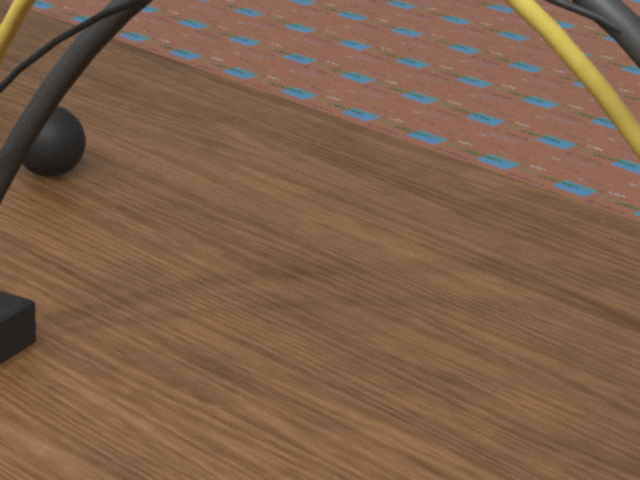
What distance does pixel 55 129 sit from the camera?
1160 millimetres

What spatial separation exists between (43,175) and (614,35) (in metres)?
0.605

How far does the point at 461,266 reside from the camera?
3.511 feet

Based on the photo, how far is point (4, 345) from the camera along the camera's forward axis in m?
0.916

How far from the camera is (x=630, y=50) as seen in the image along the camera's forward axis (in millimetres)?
657

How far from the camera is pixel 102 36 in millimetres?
837

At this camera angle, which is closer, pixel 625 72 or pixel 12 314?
pixel 12 314

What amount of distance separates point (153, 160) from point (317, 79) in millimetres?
2760

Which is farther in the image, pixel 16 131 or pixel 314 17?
pixel 314 17

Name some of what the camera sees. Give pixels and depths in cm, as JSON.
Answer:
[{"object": "ball", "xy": [57, 145], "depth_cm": 116.0}]

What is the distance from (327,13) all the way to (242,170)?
3357mm

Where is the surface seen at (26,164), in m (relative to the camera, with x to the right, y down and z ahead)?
(-0.205, -0.053, 1.171)

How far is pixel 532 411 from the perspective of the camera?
35.19 inches

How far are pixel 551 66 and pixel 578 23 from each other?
0.437m

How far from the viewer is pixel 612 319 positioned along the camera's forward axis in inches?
39.57

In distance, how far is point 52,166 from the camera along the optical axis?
116.6cm

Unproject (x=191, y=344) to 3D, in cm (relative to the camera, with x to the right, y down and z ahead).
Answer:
(-7.3, 5.9, 95.2)

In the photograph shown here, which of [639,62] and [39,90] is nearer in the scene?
[639,62]
